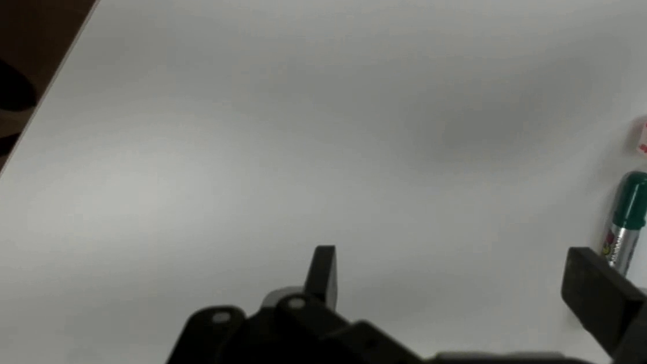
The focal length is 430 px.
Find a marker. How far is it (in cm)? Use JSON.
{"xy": [622, 237], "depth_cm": 27.3}
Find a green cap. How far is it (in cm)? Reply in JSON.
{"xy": [635, 196], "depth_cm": 26.2}
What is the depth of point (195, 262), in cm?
34.6
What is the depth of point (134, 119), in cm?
29.5
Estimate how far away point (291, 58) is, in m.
0.266
